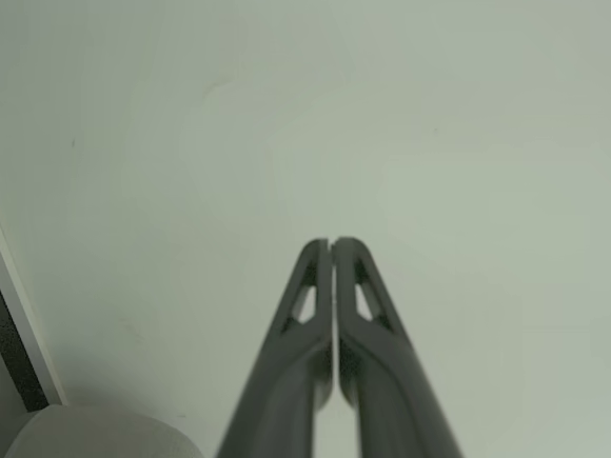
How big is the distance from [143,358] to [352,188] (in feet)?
1.419

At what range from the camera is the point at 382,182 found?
607 mm

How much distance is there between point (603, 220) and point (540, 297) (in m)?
0.133

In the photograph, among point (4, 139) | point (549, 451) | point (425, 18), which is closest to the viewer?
point (425, 18)

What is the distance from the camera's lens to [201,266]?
0.693 m

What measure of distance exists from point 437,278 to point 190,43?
1.381 ft

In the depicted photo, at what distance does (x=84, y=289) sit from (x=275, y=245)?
28.5 cm

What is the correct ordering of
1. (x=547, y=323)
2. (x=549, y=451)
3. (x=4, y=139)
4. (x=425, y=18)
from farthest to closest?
(x=549, y=451)
(x=547, y=323)
(x=4, y=139)
(x=425, y=18)

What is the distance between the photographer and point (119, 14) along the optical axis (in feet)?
1.704

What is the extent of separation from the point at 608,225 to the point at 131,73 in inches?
23.29

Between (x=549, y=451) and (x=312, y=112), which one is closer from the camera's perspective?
(x=312, y=112)

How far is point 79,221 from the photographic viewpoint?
66.5 cm

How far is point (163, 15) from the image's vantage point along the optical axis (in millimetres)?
518

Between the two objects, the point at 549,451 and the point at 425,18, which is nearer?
the point at 425,18

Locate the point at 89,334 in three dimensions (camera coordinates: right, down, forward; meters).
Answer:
(-0.323, 0.157, 0.777)

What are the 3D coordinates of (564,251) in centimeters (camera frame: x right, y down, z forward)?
(33.1, 2.8, 64.5)

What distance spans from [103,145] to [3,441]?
412mm

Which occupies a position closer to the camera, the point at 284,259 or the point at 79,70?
the point at 79,70

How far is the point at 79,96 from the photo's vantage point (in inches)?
22.48

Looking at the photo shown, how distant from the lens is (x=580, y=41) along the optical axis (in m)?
0.508

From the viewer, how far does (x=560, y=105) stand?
0.545m

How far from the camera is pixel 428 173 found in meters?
0.598

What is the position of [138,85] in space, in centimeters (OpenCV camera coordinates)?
(-18.3, -15.8, 56.1)
